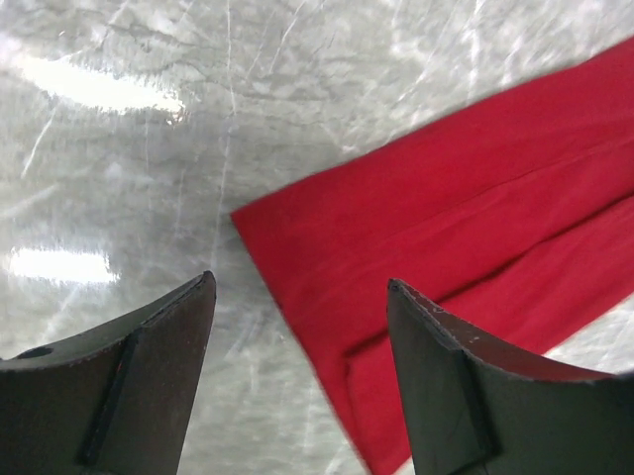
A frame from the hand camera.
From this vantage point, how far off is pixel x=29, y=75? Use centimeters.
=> Estimated at 17.7 cm.
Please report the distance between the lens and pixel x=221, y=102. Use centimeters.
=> 21.2 cm or so.
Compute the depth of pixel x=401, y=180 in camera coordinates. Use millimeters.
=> The camera is 268 mm from pixel x=401, y=180.
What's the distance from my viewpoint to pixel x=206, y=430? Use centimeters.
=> 26.2 cm or so.
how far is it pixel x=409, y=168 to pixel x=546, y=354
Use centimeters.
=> Close to 27.1 cm.
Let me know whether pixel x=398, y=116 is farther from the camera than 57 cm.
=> No
